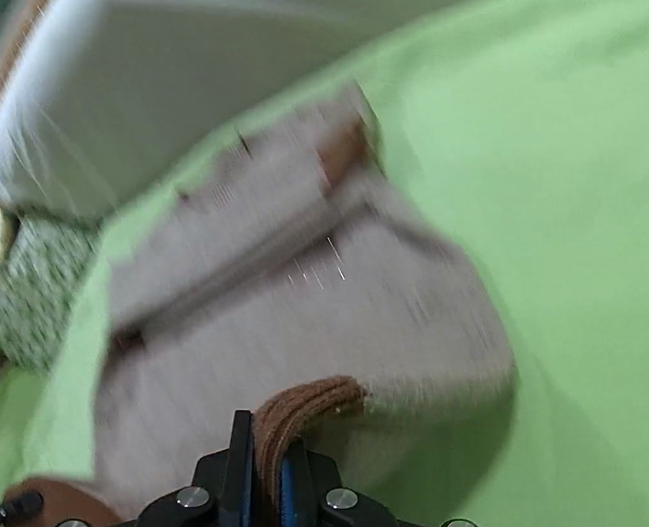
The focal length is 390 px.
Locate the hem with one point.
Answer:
(304, 404)

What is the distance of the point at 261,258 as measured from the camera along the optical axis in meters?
0.376

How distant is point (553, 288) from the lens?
21.4 centimetres

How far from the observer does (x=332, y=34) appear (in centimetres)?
41.0

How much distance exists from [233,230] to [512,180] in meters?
0.279

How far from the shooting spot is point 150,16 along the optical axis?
37.9cm

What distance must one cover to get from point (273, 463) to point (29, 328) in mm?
778

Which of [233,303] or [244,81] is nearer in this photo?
[233,303]

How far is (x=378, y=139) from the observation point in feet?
1.277

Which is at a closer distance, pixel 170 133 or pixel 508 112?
pixel 508 112

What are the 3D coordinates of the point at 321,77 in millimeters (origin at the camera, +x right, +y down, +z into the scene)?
(4, -232, 453)

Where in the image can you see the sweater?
(279, 314)

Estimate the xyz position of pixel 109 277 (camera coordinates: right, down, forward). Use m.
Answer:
(-0.351, 0.014, 0.581)

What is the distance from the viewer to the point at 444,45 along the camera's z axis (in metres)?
0.379

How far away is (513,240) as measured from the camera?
247 millimetres

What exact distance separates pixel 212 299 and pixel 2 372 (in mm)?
607

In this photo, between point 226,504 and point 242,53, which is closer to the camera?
point 226,504

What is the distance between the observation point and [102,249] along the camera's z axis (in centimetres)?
66.7

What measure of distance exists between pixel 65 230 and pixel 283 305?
600 millimetres
